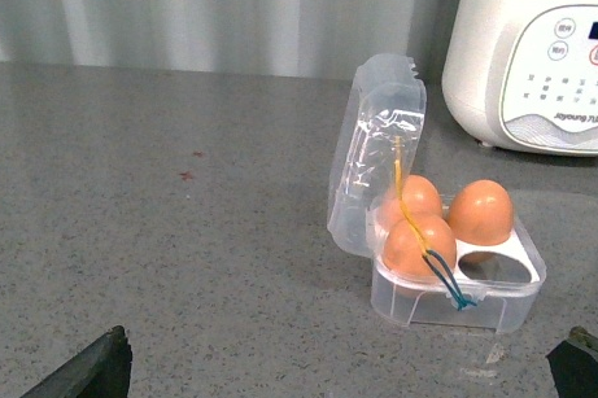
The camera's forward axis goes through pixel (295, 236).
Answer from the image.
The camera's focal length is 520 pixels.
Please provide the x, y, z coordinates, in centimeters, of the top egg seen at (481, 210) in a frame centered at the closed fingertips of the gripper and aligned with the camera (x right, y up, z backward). (10.9, 3.8, -22.4)
